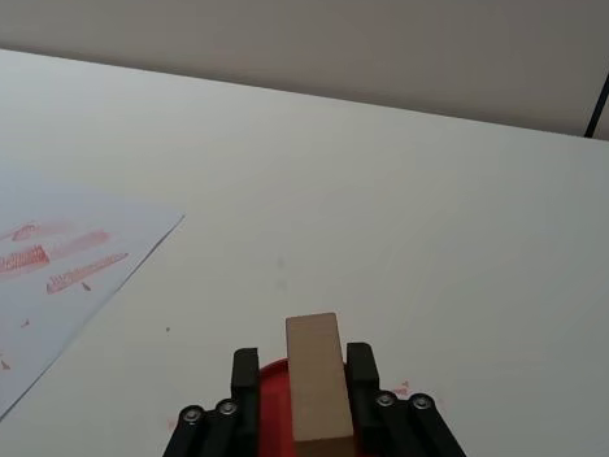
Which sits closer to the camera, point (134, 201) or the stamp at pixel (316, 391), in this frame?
stamp at pixel (316, 391)
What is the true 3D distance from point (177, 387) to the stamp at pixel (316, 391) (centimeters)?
8.1
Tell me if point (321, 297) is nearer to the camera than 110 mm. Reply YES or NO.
NO
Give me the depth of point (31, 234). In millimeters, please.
279
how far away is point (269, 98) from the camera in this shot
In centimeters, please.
38.9
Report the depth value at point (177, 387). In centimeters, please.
20.6
